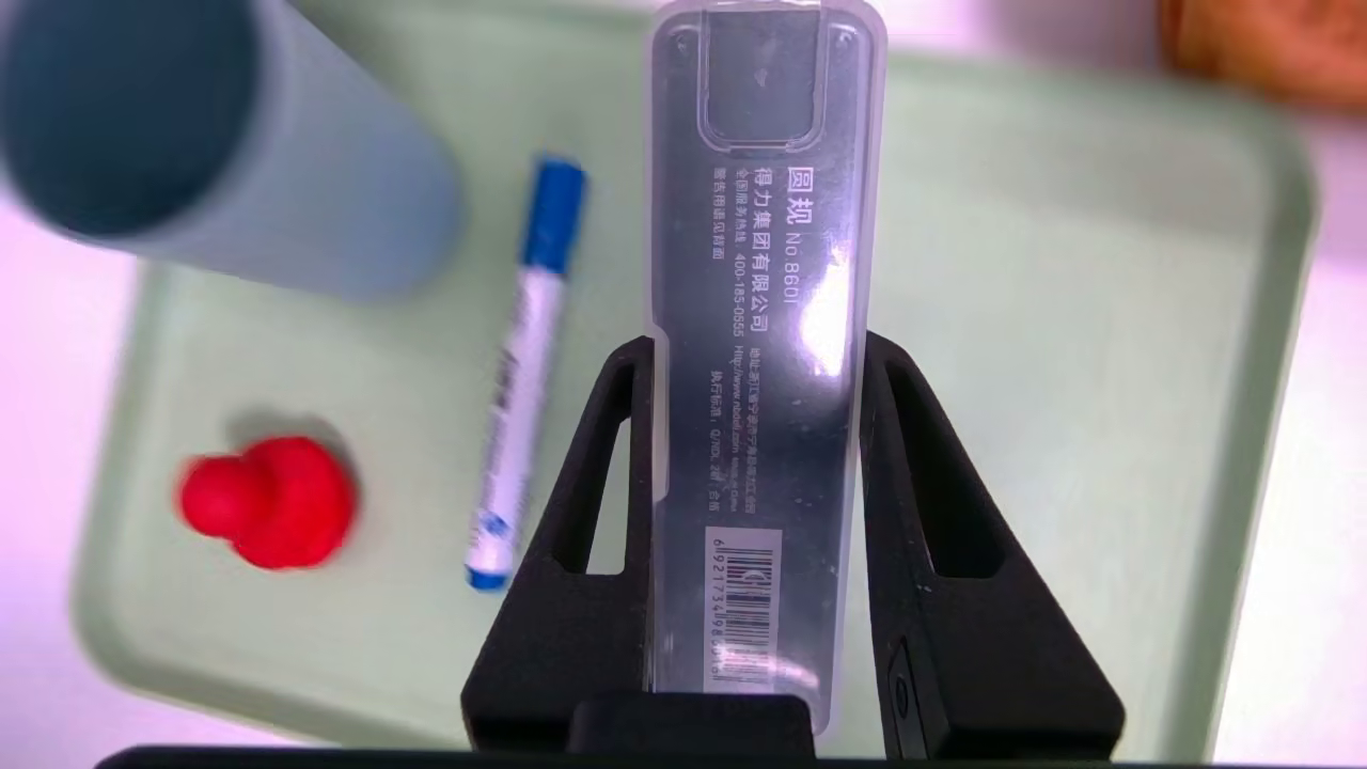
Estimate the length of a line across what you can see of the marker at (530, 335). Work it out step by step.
Actual span ~ 14.3 cm
Opposite edges: (483, 589), (564, 160)
Span in pixels = sqrt((564 - 483)**2 + (589 - 160)**2) = 437 px
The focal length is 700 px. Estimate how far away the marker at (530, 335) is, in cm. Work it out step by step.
Depth = focal length * actual span / span in pixels = 700 * 14.3 / 437 = 22.9 cm
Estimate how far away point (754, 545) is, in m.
0.14
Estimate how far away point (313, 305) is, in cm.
25.1
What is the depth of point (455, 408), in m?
0.24
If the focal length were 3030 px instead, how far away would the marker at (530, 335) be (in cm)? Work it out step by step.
Depth = focal length * actual span / span in pixels = 3030 * 14.3 / 437 = 99.2 cm
